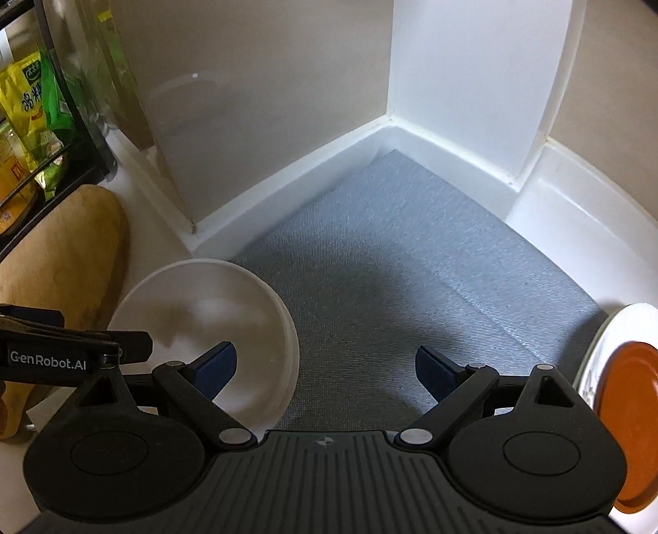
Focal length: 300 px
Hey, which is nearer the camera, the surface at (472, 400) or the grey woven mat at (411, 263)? The surface at (472, 400)
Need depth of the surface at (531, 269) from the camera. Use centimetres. 22.4 centimetres
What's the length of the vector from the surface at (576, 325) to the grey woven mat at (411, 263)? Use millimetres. 161 millimetres
